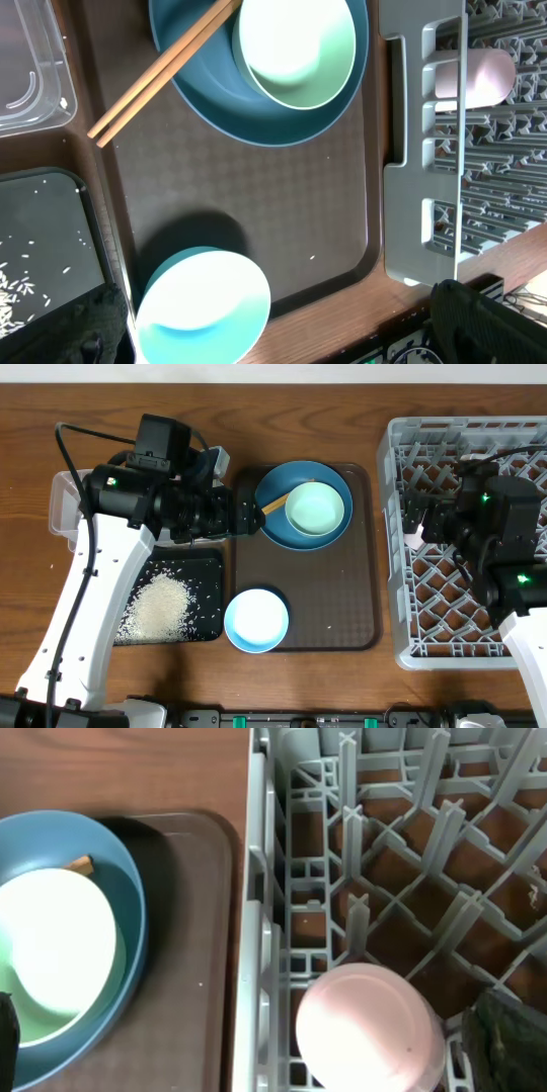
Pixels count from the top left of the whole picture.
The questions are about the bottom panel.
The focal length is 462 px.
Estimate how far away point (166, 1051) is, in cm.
31.0
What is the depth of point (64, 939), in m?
0.35
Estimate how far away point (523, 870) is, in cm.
29.9
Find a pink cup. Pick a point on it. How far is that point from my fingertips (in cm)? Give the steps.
Where the fingertips would meet: at (234, 1031), depth ≈ 9.5 cm
Pink cup: at (367, 1033), depth ≈ 19.5 cm
Forward = object depth - fingertip depth = 19.5 - 9.5 = 10.0 cm
Right of the fingertips ≈ 5.6 cm
Down from the fingertips ≈ 3.7 cm
Straight-line distance = √(forward² + right² + down²) = √(10.0² + 5.6² + 3.7²) = 12.0 cm
